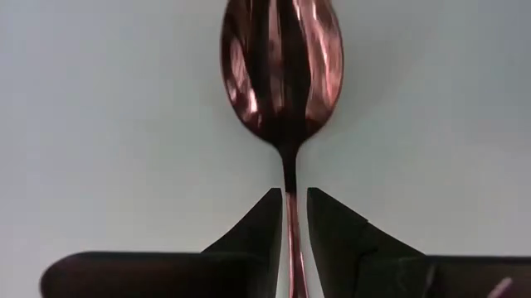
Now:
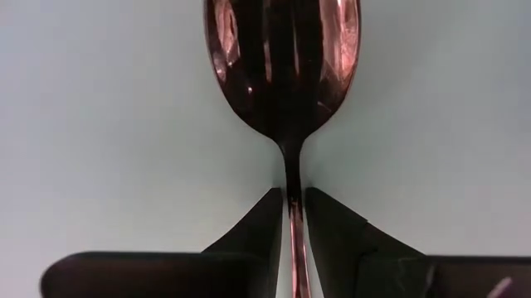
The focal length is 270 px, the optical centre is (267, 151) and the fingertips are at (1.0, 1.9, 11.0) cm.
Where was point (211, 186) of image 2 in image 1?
[216, 187]
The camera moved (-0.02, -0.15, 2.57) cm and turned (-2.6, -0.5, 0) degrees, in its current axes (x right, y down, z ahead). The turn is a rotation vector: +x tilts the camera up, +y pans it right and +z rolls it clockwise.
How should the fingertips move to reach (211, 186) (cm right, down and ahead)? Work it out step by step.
Same point in image 1: (216, 187)
Lens distortion: small, but the point shifts too little to triangulate reliably
Estimated depth ≈ 11.3 cm
Right of the camera = (x - centre x) × depth / focal length = (211 - 267) × 11.3 / 270 = -2.3 cm
Down from the camera = (y - centre y) × depth / focal length = (186 - 151) × 11.3 / 270 = 1.5 cm
From the fingertips = (right, down, depth) - fingertips = (-2.3, 1.5, 11.3) - (1.0, 1.9, 11.0) = (-3.3, -0.4, 0.3) cm
If I closed now, would that point be between the fingertips? maybe
